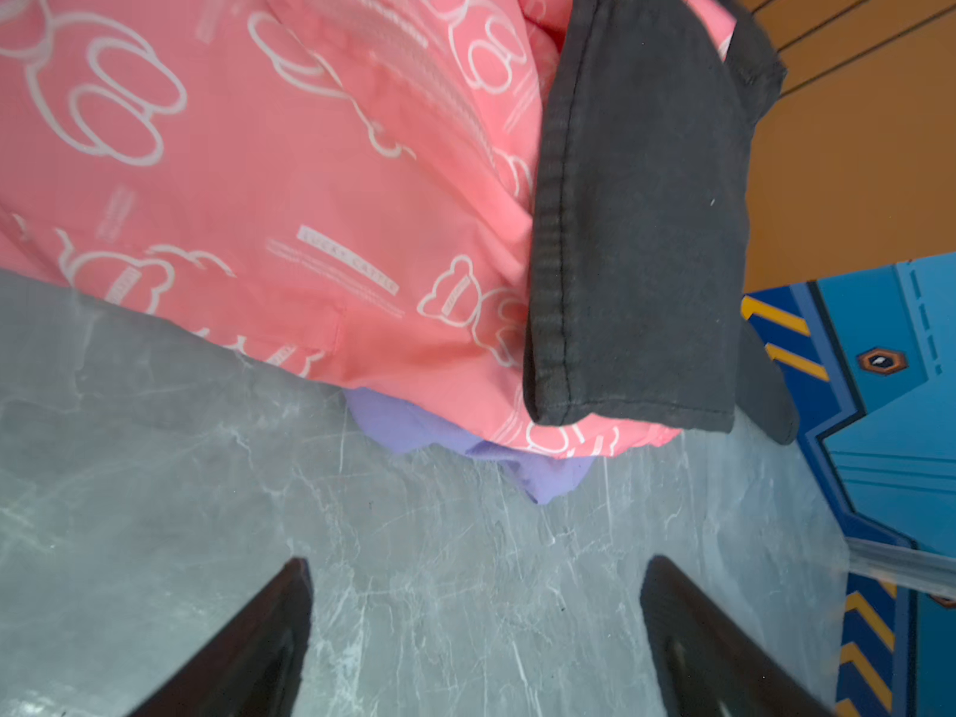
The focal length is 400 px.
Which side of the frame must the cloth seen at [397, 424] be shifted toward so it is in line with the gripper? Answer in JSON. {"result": "right"}
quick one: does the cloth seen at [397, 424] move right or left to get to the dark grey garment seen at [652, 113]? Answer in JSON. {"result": "right"}
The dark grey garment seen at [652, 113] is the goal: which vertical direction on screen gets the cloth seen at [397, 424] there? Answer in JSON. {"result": "up"}
